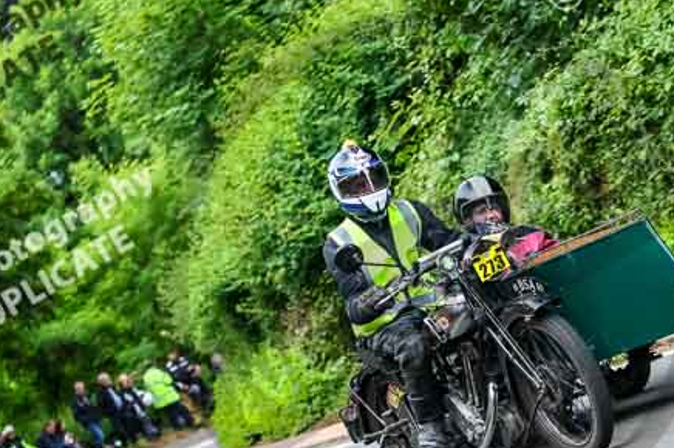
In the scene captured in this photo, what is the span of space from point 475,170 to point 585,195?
2.41 metres

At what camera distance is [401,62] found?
71.9 feet

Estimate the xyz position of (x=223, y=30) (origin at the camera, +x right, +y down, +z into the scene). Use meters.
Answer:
(-2.12, -3.63, 29.13)

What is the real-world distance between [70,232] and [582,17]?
1433 inches

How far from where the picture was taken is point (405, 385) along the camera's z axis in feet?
29.5

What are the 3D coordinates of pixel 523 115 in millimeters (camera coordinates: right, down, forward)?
(2180, -1277, 17948)

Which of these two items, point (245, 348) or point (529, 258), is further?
point (245, 348)

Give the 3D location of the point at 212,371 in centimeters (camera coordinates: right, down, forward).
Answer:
(-372, 443, 4631)

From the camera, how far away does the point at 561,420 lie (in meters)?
8.44

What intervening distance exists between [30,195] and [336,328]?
18.5 metres

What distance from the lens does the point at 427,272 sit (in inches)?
351

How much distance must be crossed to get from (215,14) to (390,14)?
26.6 feet

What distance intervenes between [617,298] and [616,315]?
0.10 m

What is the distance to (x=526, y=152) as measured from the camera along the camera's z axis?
16.5 meters

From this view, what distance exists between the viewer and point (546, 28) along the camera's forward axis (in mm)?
17761

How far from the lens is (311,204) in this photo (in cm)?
2060

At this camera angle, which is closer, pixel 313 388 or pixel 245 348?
pixel 313 388

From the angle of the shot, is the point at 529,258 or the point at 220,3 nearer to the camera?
the point at 529,258

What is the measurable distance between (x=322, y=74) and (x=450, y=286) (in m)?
13.9

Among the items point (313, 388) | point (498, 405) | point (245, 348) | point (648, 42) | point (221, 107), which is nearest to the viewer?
point (498, 405)

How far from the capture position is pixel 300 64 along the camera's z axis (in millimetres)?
22748

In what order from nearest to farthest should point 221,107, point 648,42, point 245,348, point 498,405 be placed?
point 498,405, point 648,42, point 245,348, point 221,107

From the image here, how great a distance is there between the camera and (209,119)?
29.7 meters
